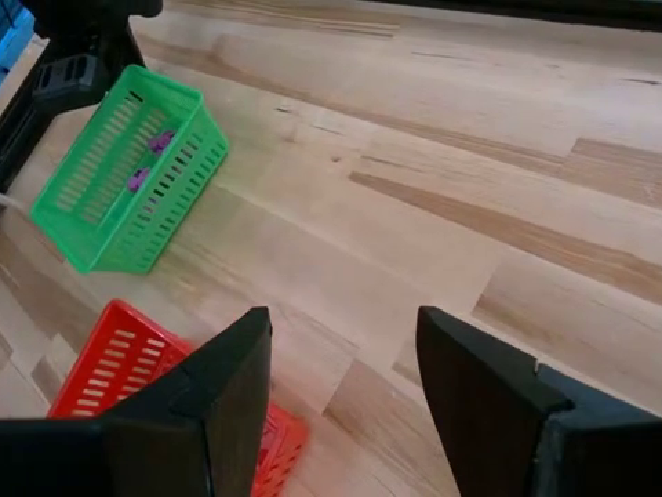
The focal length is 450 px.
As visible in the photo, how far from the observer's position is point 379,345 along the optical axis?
25.6 cm

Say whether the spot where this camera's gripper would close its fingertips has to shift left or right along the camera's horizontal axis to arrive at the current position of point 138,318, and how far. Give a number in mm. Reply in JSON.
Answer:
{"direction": "left", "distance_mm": 121}

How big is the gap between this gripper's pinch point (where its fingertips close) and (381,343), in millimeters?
152

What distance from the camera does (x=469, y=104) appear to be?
11.15 inches

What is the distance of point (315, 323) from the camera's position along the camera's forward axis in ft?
0.909

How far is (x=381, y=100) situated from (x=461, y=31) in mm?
69

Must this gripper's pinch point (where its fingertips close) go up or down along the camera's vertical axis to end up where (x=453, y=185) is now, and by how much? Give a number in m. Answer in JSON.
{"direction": "up", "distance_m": 0.056}

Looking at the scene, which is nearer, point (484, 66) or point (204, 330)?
point (484, 66)

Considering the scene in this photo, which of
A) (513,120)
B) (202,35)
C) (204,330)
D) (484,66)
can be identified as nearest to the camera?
(513,120)

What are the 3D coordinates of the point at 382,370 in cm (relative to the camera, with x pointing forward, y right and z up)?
(25.0, 2.9, -6.8)

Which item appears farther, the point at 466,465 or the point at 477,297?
the point at 477,297

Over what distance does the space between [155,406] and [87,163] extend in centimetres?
37.2

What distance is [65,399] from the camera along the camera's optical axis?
0.881ft

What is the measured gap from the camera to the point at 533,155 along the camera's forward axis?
10.07 inches

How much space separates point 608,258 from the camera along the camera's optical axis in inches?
8.79

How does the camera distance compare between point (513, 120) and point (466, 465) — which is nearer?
point (466, 465)

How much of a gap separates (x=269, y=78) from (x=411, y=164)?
16.0cm

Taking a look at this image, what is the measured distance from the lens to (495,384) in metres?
0.071

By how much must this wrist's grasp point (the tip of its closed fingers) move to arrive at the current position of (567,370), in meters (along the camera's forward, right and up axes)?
(0.105, 0.106, -0.039)

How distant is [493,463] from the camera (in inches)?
2.85

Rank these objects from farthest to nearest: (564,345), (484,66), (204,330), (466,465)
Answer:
(204,330) > (484,66) > (564,345) > (466,465)

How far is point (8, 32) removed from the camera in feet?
8.951

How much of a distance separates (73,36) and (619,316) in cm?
41.7

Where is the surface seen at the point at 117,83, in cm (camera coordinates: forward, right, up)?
(36.1, -17.8, 13.7)

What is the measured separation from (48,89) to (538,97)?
34.3 cm

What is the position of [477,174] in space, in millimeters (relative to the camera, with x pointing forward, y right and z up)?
(266, 86, 43)
